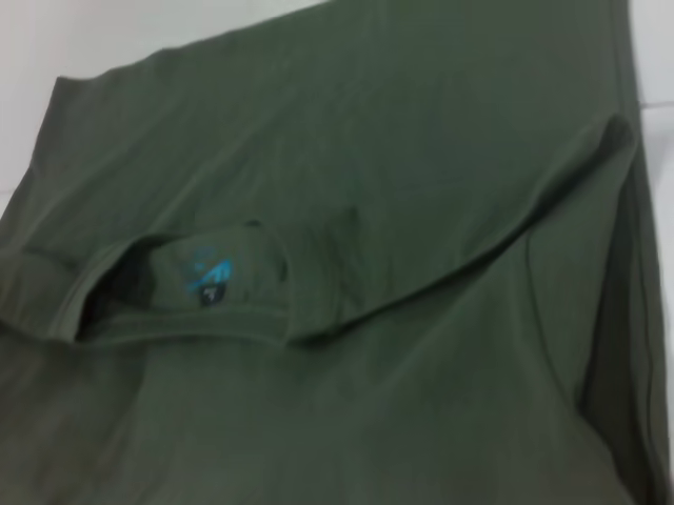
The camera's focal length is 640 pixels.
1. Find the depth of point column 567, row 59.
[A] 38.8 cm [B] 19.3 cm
A
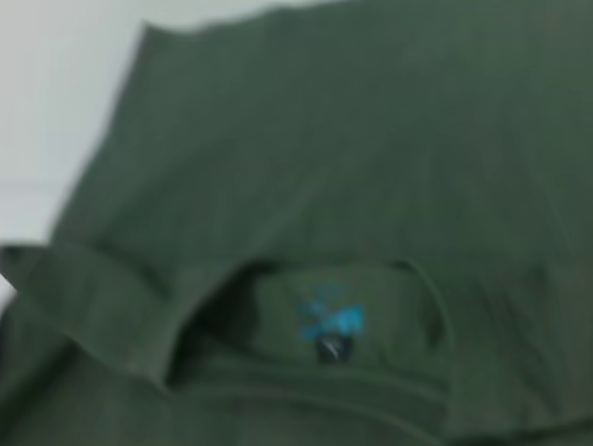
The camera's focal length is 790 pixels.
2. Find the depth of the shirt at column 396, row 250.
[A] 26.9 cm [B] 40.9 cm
B
